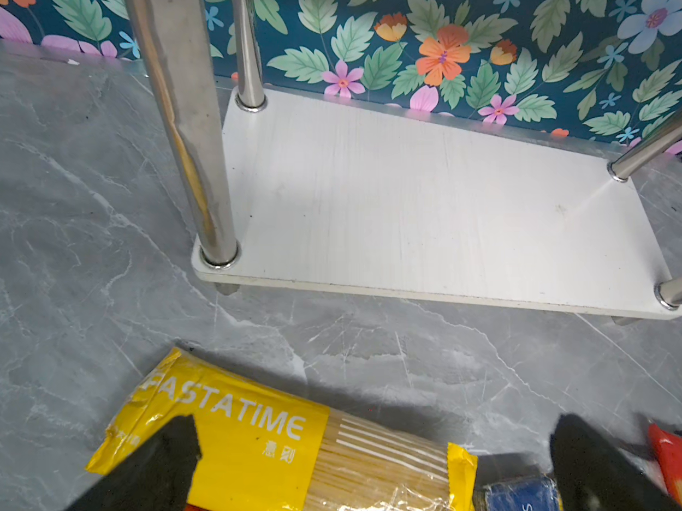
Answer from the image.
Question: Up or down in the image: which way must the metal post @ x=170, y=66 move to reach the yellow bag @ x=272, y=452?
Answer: down

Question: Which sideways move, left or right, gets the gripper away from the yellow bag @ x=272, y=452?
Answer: right

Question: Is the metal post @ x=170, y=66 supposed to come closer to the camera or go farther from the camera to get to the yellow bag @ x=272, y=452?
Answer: farther

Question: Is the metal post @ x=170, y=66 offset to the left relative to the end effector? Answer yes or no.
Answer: yes

